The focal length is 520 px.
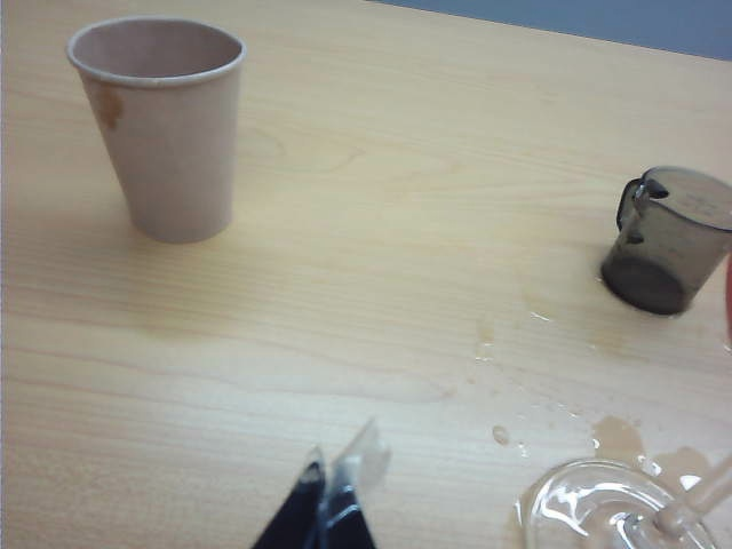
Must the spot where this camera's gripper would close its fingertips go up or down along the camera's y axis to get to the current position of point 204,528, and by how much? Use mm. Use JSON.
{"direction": "down", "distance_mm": 48}

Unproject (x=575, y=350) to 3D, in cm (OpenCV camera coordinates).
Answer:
(9.9, 3.7, 25.9)

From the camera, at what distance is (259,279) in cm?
26.6

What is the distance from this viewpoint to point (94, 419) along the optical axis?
20.0 cm

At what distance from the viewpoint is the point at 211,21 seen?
0.525 m

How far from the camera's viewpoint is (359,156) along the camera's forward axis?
37.0 centimetres

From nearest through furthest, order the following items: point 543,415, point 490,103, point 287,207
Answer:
point 543,415 < point 287,207 < point 490,103

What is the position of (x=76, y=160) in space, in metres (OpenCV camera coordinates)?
(-0.184, -0.071, 0.320)

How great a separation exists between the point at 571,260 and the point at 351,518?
265 millimetres

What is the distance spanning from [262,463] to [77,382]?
84 mm

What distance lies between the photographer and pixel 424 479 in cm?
19.9

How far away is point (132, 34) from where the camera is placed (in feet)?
0.837

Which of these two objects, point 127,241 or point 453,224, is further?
point 453,224

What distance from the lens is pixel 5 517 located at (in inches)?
6.69

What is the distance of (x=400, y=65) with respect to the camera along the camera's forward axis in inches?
19.87

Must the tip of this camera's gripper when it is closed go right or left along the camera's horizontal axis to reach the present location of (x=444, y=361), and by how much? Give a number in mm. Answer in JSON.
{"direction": "right", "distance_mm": 41}

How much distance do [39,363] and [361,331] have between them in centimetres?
13.6

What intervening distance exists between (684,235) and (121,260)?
27.7cm

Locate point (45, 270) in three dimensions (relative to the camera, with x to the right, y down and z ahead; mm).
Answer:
(-159, -3, 251)

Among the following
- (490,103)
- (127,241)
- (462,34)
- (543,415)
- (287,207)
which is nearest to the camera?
(543,415)

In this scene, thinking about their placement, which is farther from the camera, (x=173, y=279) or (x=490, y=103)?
(x=490, y=103)

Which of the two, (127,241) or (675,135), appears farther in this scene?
(675,135)

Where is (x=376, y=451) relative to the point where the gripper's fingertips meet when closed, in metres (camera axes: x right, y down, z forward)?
(0.010, 0.031, 0.110)

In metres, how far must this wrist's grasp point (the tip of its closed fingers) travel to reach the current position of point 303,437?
0.115

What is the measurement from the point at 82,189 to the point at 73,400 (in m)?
0.147

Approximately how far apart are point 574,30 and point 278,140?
477 mm

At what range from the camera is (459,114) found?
0.442 m
